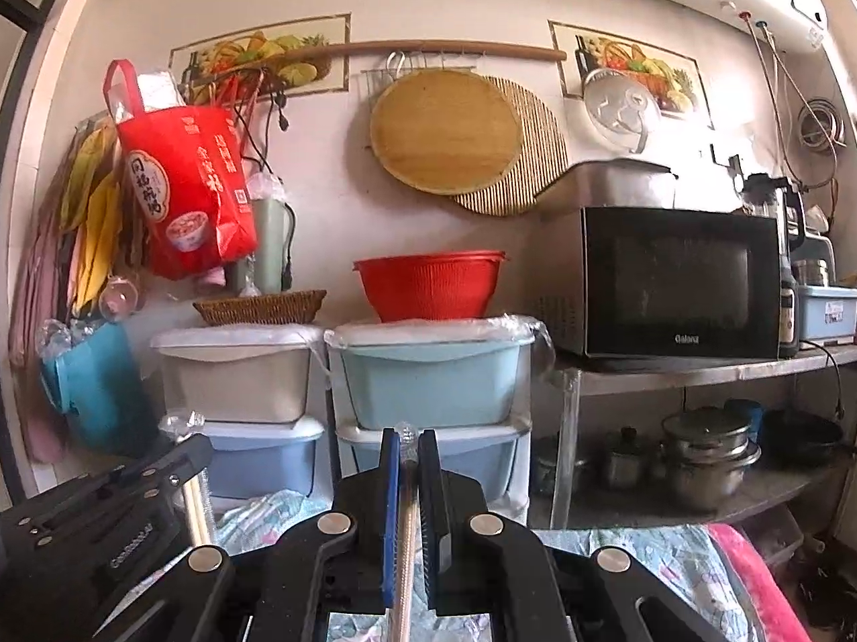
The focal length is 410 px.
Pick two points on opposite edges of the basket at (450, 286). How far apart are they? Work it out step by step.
Real size ≈ 24.0 cm
Edges: (365, 292), (496, 282)
Apparent size = √((496 - 365)² + (292 - 282)²) = 131 px
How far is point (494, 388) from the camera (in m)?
0.665
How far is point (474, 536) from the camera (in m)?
0.075
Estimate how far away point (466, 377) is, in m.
0.652
